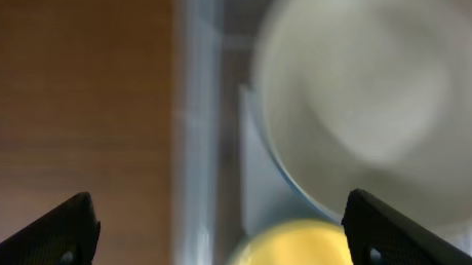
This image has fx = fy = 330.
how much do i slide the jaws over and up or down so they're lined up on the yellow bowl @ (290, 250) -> 5.2 cm right; 15.0 cm down
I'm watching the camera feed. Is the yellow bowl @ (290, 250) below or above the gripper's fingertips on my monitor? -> Below
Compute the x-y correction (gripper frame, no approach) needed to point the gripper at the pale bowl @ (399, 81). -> 14.4 cm right; 4.1 cm down
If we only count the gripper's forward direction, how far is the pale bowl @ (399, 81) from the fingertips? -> Approximately 17.8 cm
